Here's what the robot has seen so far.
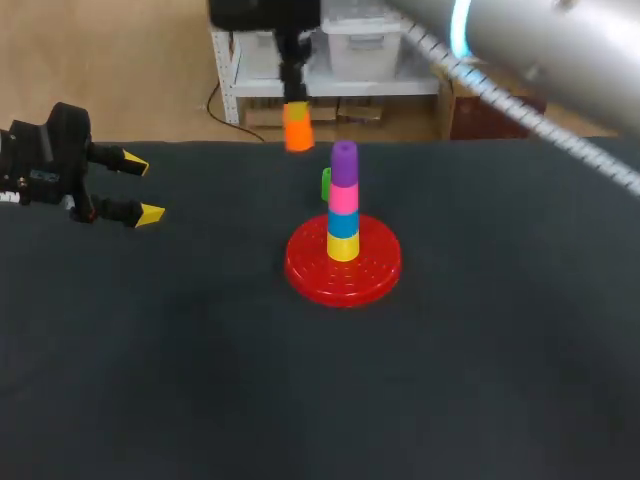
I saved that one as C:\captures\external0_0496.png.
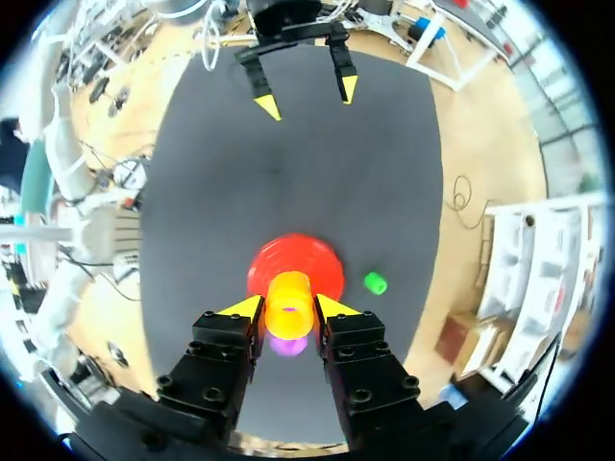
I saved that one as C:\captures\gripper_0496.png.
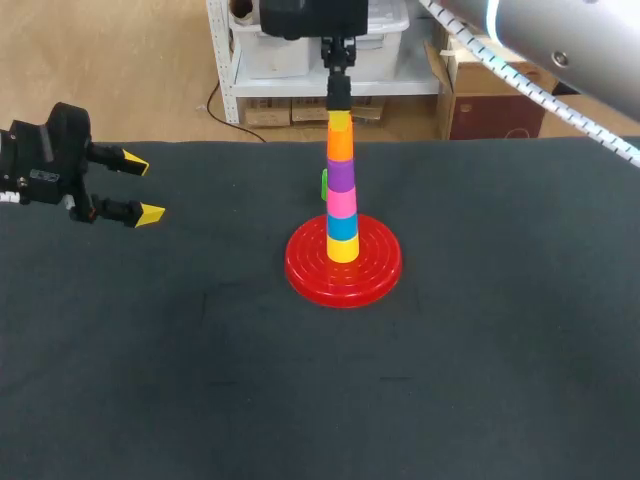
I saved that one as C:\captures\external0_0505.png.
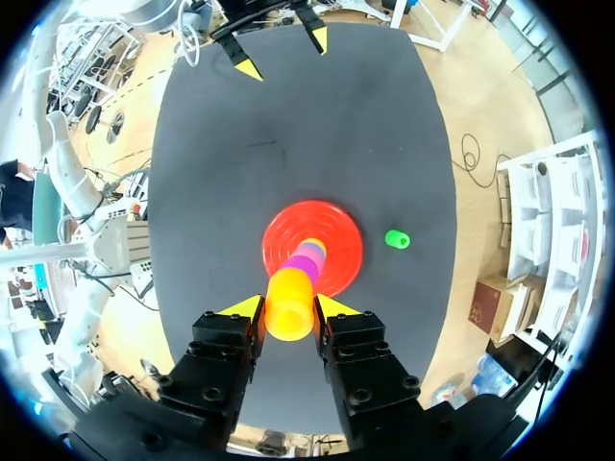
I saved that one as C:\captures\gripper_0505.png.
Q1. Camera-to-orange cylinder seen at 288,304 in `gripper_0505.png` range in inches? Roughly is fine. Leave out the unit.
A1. 4

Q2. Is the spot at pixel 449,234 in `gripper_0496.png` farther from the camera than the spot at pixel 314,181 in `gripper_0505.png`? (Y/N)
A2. Y

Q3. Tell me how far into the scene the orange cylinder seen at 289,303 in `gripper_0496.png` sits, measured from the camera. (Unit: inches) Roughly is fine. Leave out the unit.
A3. 4

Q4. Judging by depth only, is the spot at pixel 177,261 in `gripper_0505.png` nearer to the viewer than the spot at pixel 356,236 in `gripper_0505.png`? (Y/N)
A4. N

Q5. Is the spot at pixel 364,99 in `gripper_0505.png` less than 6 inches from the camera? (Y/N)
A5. N

